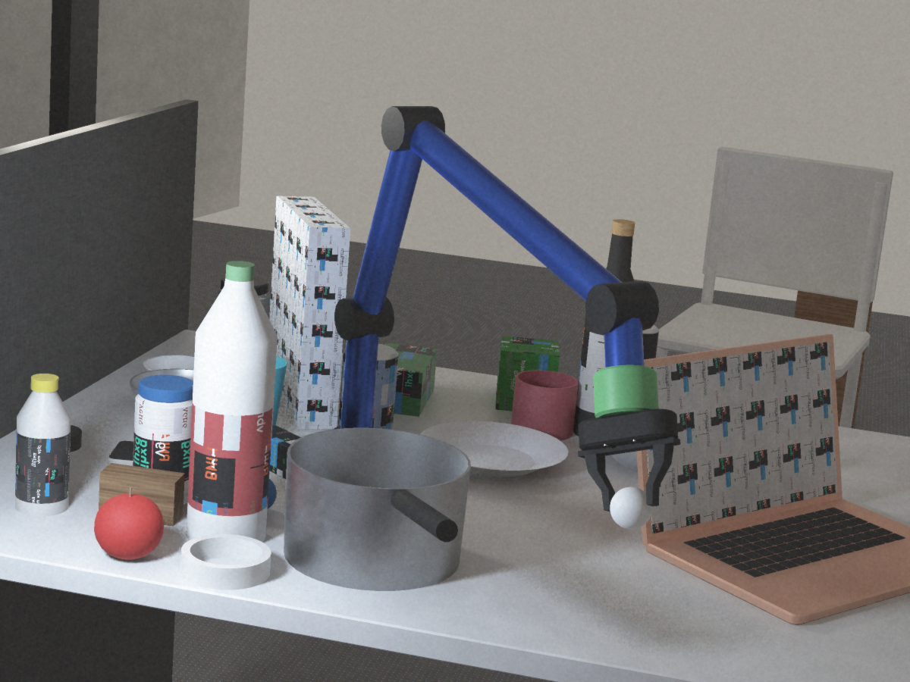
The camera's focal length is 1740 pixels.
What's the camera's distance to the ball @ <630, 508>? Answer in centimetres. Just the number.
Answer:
174
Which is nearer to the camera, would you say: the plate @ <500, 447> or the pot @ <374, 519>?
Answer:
pot
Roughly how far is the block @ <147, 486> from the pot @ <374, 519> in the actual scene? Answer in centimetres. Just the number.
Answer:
30
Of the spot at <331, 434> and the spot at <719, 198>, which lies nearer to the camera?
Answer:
spot at <331, 434>
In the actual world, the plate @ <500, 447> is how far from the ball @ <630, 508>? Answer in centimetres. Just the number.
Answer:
58
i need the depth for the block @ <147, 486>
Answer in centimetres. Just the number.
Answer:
194
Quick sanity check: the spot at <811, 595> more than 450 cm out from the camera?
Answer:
No
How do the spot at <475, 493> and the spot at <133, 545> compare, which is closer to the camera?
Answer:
spot at <133, 545>
